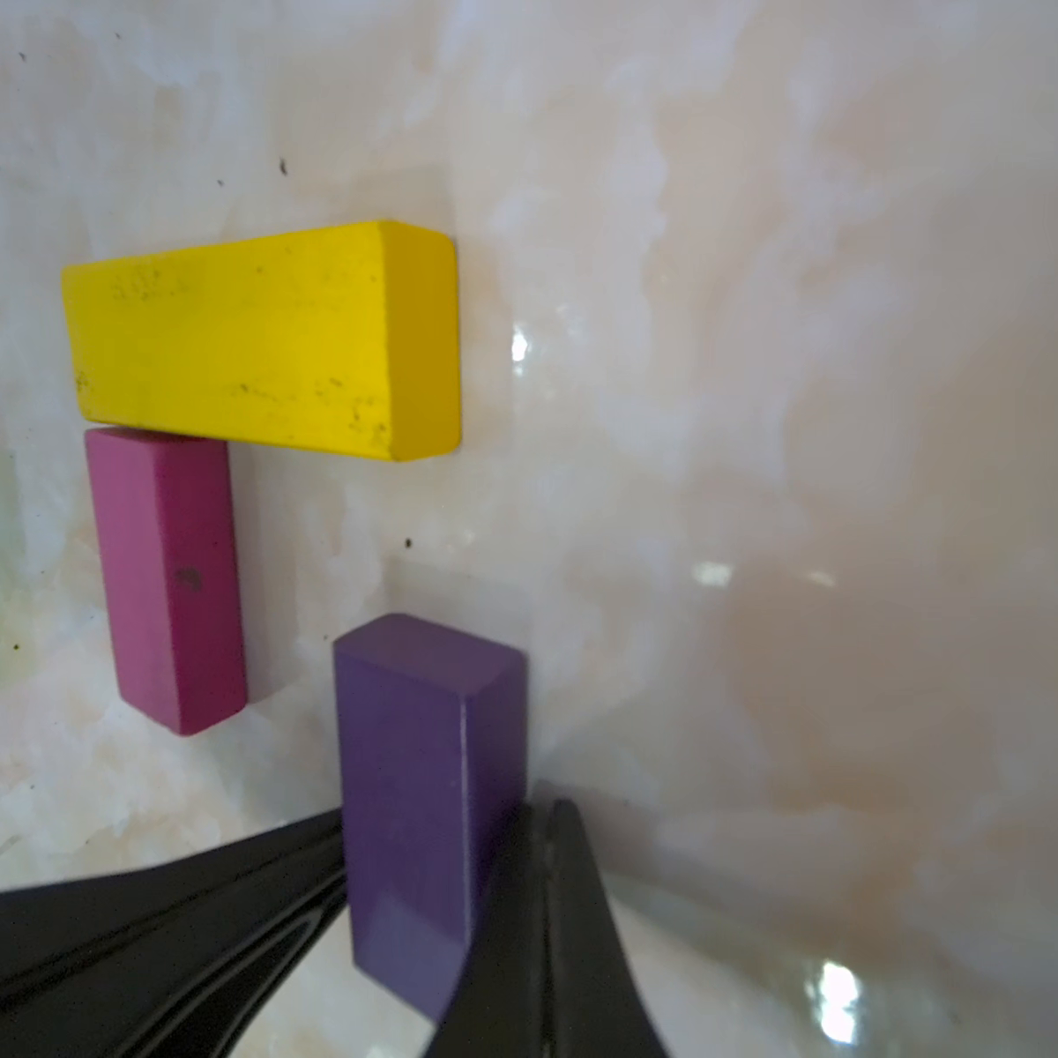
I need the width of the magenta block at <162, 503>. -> 30 mm
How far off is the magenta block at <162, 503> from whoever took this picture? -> 117 mm
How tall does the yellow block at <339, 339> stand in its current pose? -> 17 mm
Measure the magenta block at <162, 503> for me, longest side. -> 60 mm
